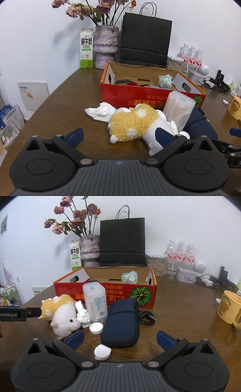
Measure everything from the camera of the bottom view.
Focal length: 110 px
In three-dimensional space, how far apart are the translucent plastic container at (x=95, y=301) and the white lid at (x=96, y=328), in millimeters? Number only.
56
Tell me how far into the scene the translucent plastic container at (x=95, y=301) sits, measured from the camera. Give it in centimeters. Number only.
22.8
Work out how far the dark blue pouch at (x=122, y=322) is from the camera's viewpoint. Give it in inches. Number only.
8.3
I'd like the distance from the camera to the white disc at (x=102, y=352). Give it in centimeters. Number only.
17.6
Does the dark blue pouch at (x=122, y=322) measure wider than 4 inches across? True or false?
False.
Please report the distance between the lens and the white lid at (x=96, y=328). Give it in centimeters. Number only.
23.3
